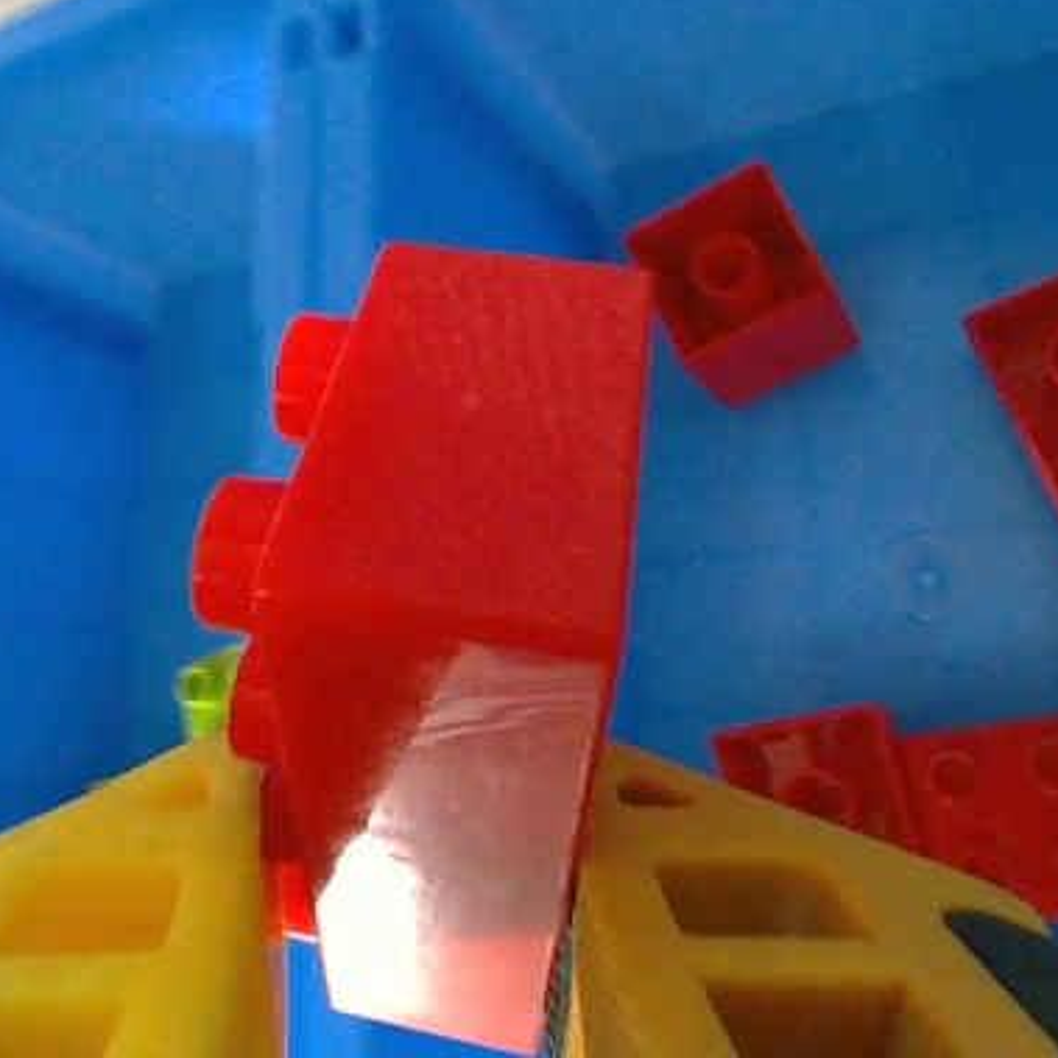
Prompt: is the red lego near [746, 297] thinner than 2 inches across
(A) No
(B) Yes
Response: B

